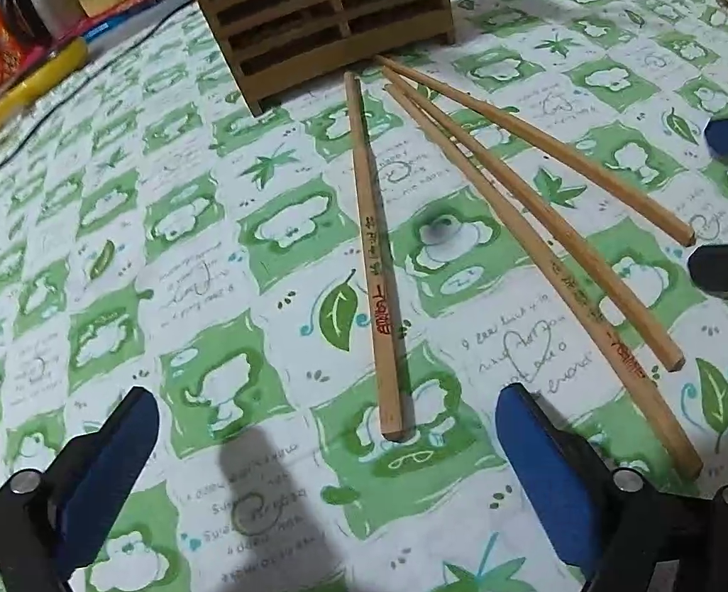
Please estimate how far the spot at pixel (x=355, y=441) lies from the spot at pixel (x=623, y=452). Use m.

0.077 m.

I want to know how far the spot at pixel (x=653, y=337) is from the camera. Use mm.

115 mm.

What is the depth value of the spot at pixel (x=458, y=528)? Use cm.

10.1 cm.

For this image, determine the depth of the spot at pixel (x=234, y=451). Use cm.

12.4 cm.

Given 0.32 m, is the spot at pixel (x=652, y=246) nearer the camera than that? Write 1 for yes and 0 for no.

1

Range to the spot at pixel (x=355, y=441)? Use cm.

12.0 cm.

